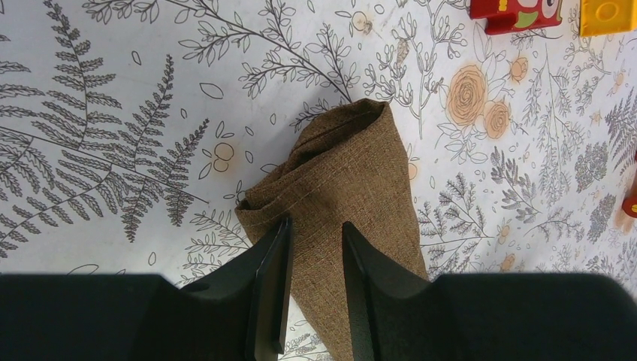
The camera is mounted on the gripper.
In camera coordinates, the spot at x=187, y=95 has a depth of 5.2 in.
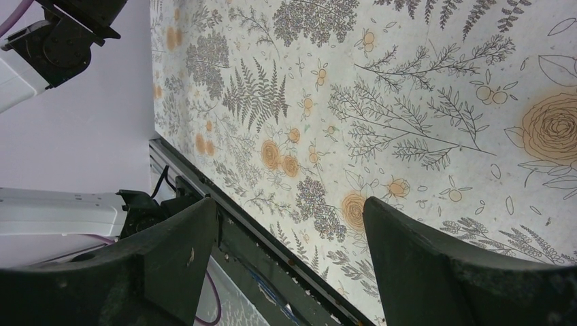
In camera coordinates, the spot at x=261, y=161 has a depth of 16.1 in.
